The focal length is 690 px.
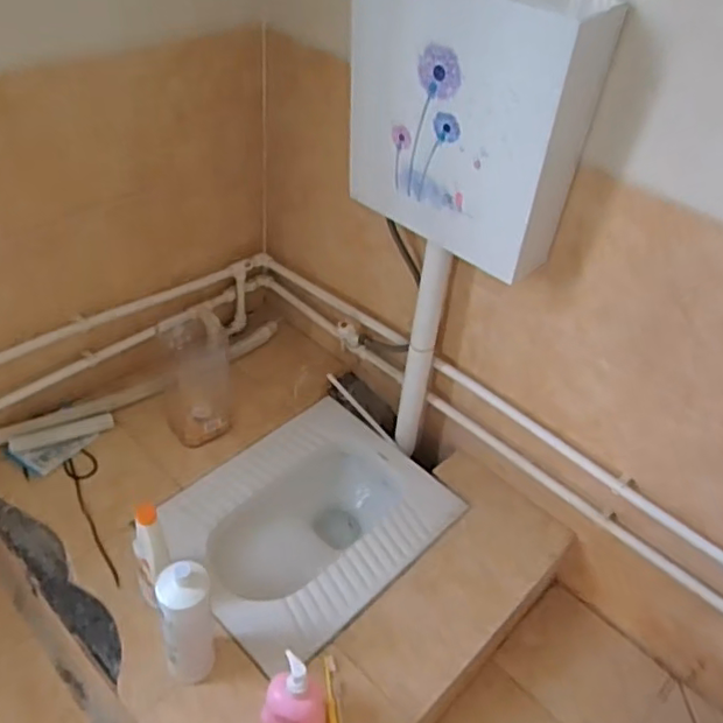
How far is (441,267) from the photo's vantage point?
1276 mm

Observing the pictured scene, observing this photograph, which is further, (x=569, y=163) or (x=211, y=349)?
(x=211, y=349)

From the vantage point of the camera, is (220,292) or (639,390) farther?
(220,292)

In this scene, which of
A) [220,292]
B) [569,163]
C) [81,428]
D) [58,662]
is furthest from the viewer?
[220,292]

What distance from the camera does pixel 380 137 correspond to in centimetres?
113.1

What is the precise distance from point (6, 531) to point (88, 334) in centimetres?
41.6

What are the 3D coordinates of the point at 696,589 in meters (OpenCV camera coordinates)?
(0.607, 0.412, 1.258)

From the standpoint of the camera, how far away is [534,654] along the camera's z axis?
1.430 meters

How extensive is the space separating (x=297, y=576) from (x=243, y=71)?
106.4cm

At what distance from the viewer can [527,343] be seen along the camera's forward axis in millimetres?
1277

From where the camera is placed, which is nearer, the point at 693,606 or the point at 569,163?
the point at 569,163

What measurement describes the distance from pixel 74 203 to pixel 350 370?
2.391 ft

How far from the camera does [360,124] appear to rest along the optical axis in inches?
45.24

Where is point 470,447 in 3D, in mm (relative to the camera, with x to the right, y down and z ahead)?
(241, 189, 1525)

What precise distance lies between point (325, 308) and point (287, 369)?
0.179 m

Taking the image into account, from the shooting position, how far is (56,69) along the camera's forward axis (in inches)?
44.59

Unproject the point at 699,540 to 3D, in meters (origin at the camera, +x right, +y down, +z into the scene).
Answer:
(0.578, 0.306, 1.186)

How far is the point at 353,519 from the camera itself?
5.147 ft

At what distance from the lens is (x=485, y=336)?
1344 millimetres

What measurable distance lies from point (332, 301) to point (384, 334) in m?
0.157

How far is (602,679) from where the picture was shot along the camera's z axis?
1.400 metres

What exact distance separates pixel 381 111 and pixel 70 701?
115.6cm

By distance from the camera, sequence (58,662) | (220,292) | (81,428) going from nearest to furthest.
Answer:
(58,662) → (81,428) → (220,292)
